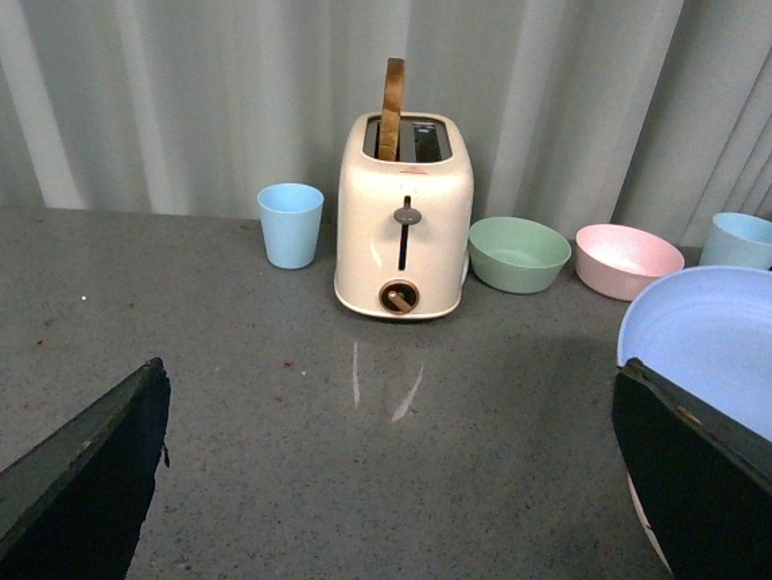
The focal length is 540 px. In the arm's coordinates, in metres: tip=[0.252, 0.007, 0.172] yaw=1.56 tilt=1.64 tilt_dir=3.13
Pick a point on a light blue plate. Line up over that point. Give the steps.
Light blue plate: pixel (712, 340)
Going straight down, the gripper lands: below the image
Error right in the image ≈ 0.261 m
Error up in the image ≈ 0.234 m
Image right, in the arm's axes = (cos(yaw), sin(yaw)) = (cos(1.56), sin(1.56)) = (0.011, 1.000)
Image up, in the arm's axes = (-sin(yaw), cos(yaw)) = (-1.000, 0.011)
Move = error right × image right + error up × image up = 0.261 × (0.011, 1.000) + 0.234 × (-1.000, 0.011) = (-0.231, 0.264) m
Goal = tip + move = (0.252, 0.007) + (-0.231, 0.264) = (0.021, 0.271) m
Distance to move = √((-0.231)² + 0.264²) = 0.351 m
Already lined up (within 0.02 m)? 0.351 ≥ 0.02, so no
